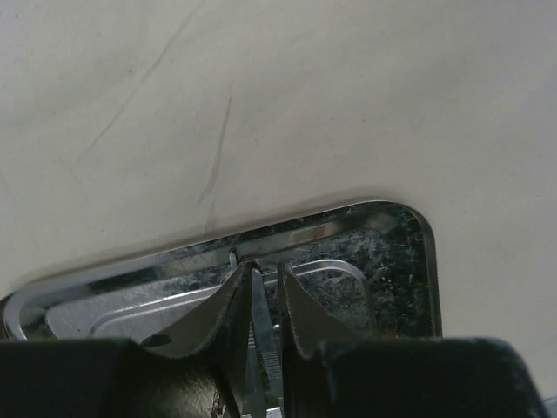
[request] How far into the scene is the cloth wrap at (348, 104), counting from the camera?
[reply] The depth is 0.157 m.
[request] distance the steel tray at (396, 252) and the cloth wrap at (348, 104)
[reply] 0.085 m or so.
[request] depth from camera for the steel tray at (396, 252)
[reply] About 0.188 m.
[request] Depth of pixel (200, 321) from the viewer?
[reply] Close to 0.085 m.
[request] How do pixel (338, 384) and pixel (362, 136) compare, which is closer to the camera?
[reply] Pixel (338, 384), by the look of it.
[request] What distance is pixel (355, 160) from the camera at?
[reply] Somewhere near 0.168 m.
[request] Is it pixel (91, 111) or pixel (116, 239) that's closer to the camera?
[reply] Should be pixel (91, 111).
[request] depth of pixel (494, 253)
[reply] That's 0.196 m.
